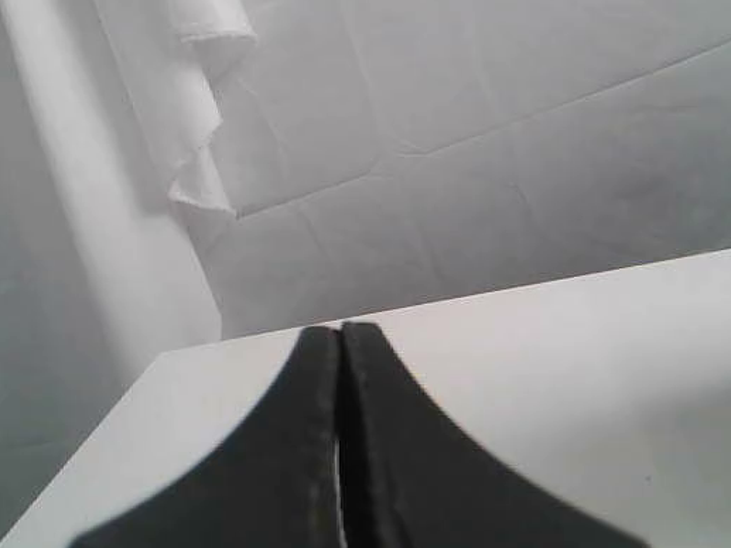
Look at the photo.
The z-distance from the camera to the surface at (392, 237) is 30.1 in.
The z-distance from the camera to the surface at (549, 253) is 29.5 in.
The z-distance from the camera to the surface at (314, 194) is 29.7 in.
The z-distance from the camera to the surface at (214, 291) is 32.2 in.
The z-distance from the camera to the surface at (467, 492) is 2.7 in.
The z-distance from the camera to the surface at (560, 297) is 21.1 in.
